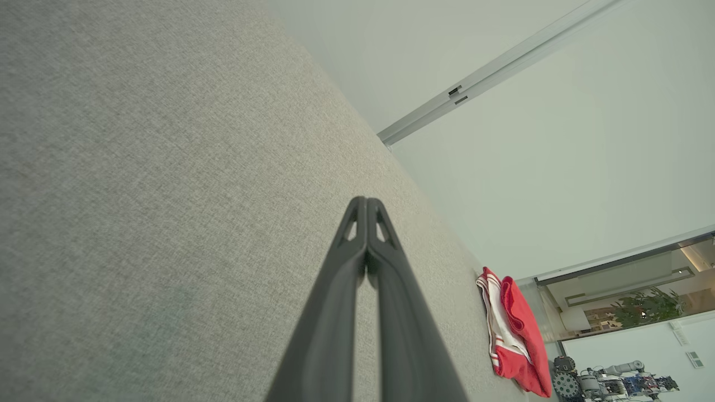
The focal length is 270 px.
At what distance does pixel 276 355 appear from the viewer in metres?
0.167

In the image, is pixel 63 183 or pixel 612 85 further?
pixel 612 85

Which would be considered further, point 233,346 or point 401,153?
point 401,153

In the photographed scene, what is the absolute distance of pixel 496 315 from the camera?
467mm

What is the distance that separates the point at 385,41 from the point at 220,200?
0.585 m

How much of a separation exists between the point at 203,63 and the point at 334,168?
0.473 feet

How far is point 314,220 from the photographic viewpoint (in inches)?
9.10

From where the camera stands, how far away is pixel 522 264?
3.801 ft

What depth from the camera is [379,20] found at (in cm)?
59.3

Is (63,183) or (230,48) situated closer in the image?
(63,183)

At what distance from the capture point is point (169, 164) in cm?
15.9

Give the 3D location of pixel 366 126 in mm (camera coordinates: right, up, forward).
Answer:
(15, 101, 420)

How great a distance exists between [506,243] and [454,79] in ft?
2.368

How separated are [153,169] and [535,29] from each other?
74.5 cm

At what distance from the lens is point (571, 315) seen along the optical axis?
12.443 feet

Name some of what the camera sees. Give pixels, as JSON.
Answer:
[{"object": "green plant", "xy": [648, 307]}, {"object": "window", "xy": [614, 279]}]

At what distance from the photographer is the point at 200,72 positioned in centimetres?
20.2

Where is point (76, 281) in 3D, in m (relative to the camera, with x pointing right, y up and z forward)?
(-0.122, -0.039, 0.112)
